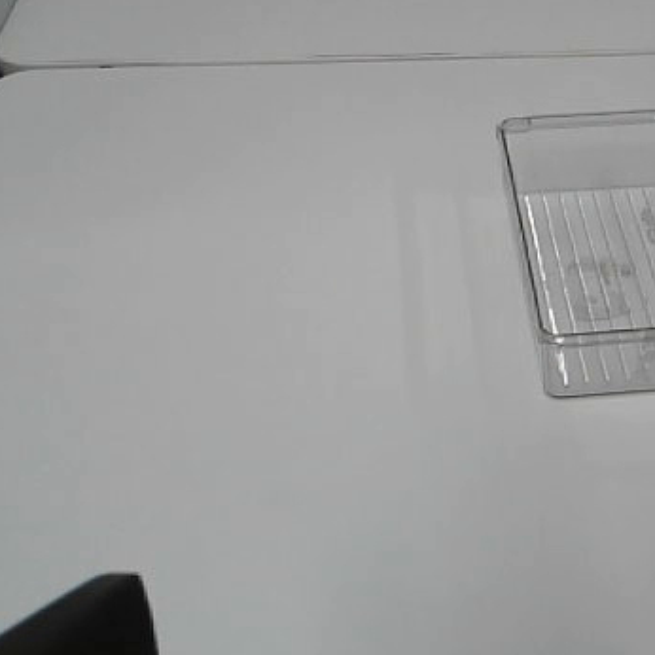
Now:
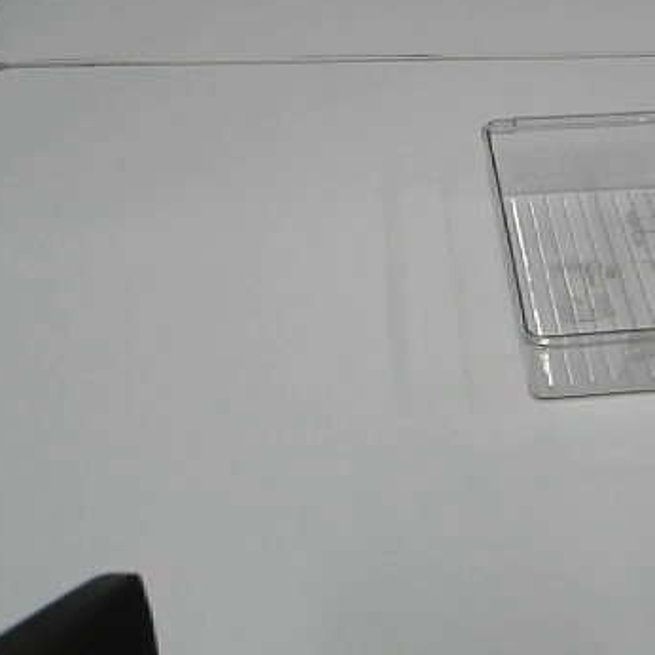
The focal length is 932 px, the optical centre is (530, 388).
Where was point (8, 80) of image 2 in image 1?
[25, 82]
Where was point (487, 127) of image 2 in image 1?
[501, 126]
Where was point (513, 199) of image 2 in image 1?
[528, 198]
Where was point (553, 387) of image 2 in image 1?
[568, 385]
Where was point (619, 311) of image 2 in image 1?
[634, 309]
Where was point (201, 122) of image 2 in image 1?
[217, 122]
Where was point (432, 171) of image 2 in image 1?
[446, 170]
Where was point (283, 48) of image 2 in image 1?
[297, 48]
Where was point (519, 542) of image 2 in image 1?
[535, 541]
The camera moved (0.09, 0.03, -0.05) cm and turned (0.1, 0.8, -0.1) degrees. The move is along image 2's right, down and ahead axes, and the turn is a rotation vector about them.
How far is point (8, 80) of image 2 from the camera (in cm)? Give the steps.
Same point in image 1: (25, 82)
Lens distortion: too large to triangulate
Estimated depth ≈ 65.1 cm
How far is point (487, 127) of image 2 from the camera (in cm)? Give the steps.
Same point in image 1: (501, 126)
Lens distortion: small
With the camera's turn undone = (501, 126) rotated by (-0.1, -0.8, 0.1) degrees = (488, 128)
Parallax in x = 488 - 487 = 1 px, too small to triangulate
Estimated depth ≈ 56.0 cm
